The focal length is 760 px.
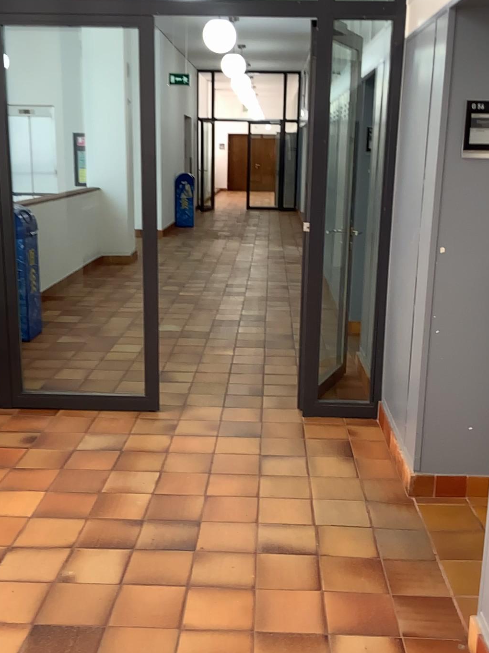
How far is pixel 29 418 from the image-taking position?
4.48 meters

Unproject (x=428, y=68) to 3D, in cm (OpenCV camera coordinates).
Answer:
(83, -116, 345)

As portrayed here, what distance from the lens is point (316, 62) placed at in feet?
13.9

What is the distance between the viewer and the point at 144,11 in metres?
4.14

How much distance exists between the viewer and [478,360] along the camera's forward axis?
3.51m

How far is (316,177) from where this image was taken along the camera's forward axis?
449 centimetres

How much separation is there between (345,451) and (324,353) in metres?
0.87

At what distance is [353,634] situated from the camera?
256 centimetres

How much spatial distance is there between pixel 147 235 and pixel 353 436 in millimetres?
1630

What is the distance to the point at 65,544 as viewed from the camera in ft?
10.2

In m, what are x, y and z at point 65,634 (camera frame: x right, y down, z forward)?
(-0.59, 1.01, 2.53)

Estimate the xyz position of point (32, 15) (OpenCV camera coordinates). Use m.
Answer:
(-1.16, -1.70, 4.18)

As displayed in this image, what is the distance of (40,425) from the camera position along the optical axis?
4387mm

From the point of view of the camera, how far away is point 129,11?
13.6 feet

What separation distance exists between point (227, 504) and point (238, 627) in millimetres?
926

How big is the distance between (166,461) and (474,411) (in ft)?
5.12

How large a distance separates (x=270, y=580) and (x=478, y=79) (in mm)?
2208

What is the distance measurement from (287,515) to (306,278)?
5.43 feet
